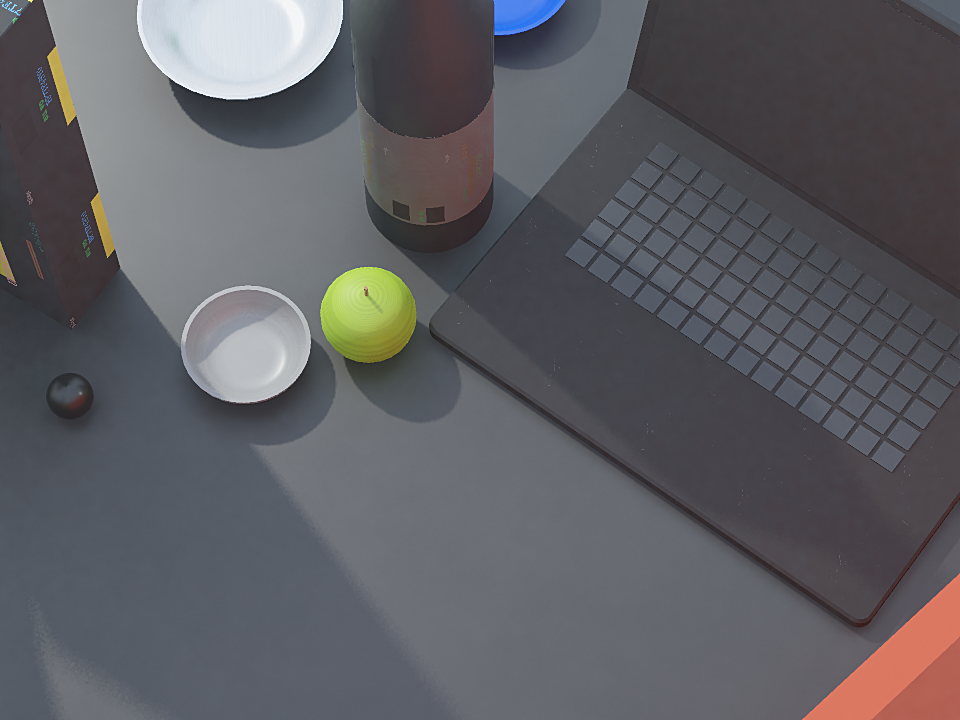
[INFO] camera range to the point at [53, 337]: 5 feet
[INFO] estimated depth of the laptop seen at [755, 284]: 5 feet
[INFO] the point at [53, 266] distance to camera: 5 feet
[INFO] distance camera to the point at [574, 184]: 6 feet
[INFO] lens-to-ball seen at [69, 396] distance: 5 feet
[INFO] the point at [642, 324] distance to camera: 5 feet
